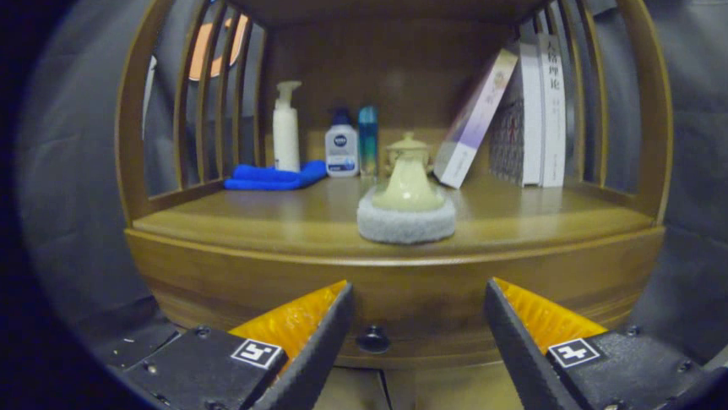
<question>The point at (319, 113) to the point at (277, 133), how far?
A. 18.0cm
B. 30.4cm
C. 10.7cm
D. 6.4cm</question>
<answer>C.</answer>
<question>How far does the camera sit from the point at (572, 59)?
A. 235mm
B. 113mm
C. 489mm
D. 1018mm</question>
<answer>A.</answer>
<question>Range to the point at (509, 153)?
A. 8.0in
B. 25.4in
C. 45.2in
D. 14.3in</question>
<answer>D.</answer>
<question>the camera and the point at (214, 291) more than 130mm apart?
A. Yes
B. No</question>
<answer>A.</answer>
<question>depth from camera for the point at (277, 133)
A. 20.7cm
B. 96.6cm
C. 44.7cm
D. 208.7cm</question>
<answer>C.</answer>
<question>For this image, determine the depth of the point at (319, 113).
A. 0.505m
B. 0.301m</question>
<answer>A.</answer>
